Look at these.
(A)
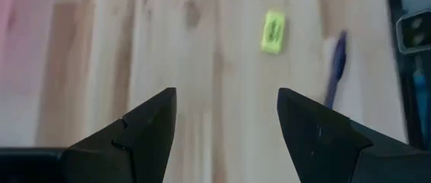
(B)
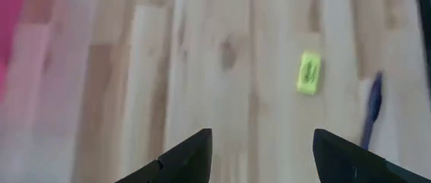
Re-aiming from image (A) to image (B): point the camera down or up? up
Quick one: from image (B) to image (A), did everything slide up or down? up
